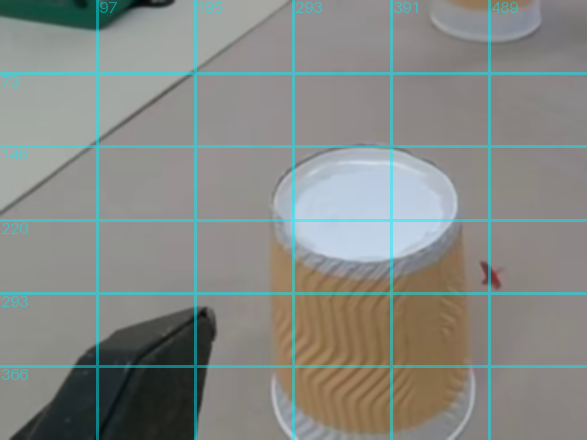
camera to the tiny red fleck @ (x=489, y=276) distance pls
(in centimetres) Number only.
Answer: 27.0
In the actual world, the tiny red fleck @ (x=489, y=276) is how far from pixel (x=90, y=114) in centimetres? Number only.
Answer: 23.5
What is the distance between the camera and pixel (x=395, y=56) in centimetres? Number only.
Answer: 41.4
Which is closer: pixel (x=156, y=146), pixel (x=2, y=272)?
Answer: pixel (x=2, y=272)
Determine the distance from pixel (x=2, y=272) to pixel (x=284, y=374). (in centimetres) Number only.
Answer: 14.9
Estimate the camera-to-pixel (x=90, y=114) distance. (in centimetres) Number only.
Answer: 39.3
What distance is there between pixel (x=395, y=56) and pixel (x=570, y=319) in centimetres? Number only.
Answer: 21.6
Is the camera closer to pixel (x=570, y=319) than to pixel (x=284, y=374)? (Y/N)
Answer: N
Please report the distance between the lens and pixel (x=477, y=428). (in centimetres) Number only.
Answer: 21.8
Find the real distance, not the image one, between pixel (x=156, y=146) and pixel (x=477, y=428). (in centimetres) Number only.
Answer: 22.0
